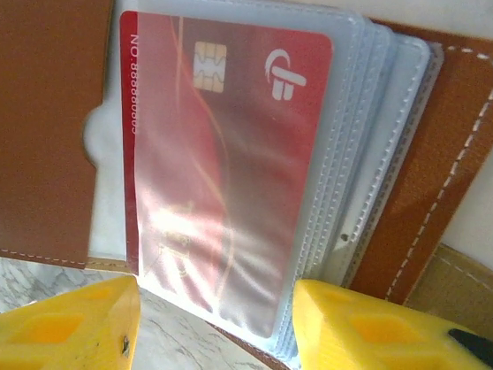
**Question:** how much sideways and how much vertical for the gripper to target the brown cover near (25, 15)
[m] Answer in JSON. Positive means left and down.
**Answer:** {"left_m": 0.059, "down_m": -0.068}

**Question:** how far r the fingers from the red card near (229, 95)
[m] Answer in JSON.
**Answer:** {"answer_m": 0.053}

**Question:** How far is the brown cover near (25, 15) in front of your fingers, counting only the direction they point? [m] Answer in JSON.
**Answer:** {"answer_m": 0.045}

